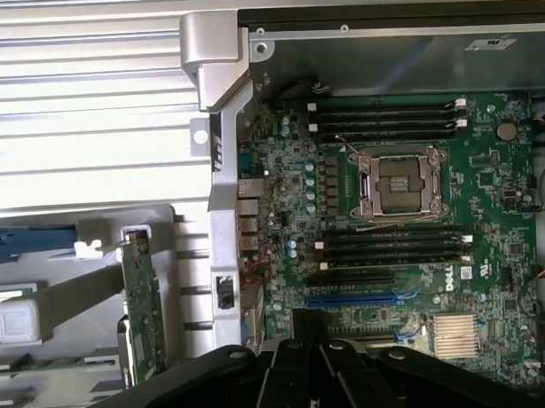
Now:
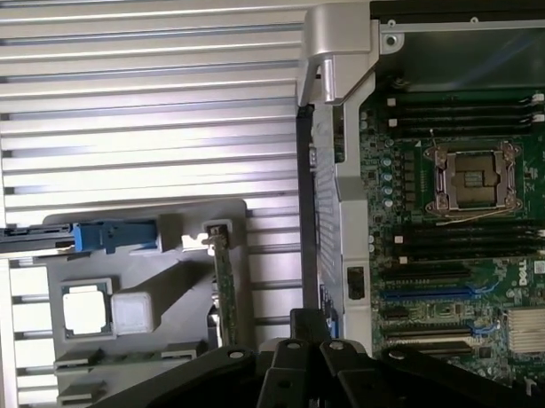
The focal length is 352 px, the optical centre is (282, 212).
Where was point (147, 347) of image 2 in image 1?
[75, 351]
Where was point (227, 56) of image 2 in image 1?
[155, 61]
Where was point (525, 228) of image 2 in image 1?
[452, 233]
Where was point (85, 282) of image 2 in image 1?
[11, 287]
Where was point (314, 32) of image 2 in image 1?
[186, 40]
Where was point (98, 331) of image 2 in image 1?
hidden
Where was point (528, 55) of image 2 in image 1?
[431, 61]
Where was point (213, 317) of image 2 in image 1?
[125, 323]
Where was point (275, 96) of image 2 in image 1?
hidden
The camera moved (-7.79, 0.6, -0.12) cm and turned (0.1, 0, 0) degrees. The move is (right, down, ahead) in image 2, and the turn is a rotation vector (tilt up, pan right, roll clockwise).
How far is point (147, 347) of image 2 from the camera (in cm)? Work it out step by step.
In image 1: (75, 351)
Lens distortion: small
With the camera's turn undone = (75, 351) rotated by (-0.1, 0, 0) degrees = (75, 352)
Disparity in x = 75 − 147 = -72 px
Pixels from centre = 75 − 282 = -207 px
Depth = (focal length × move right − pixels from centre × move ahead) ÷ disparity = (352 × (-7.79) − (-207) × (-0.12)) ÷ (-72) = (-2742.08 − 24.84) ÷ (-72) = -2766.92 ÷ (-72) = 38.4 cm
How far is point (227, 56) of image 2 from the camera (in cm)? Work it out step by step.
In image 1: (155, 61)
Lens distortion: small
With the camera's turn undone = (155, 61) rotated by (-0.1, 0, 0) degrees = (155, 62)
Disparity in x = 155 − 227 = -72 px
Pixels from centre = 155 − 282 = -127 px
Depth = (focal length × move right − pixels from centre × move ahead) ÷ disparity = (352 × (-7.79) − (-127) × (-0.12)) ÷ (-72) = (-2742.08 − 15.24) ÷ (-72) = -2757.32 ÷ (-72) = 38.3 cm
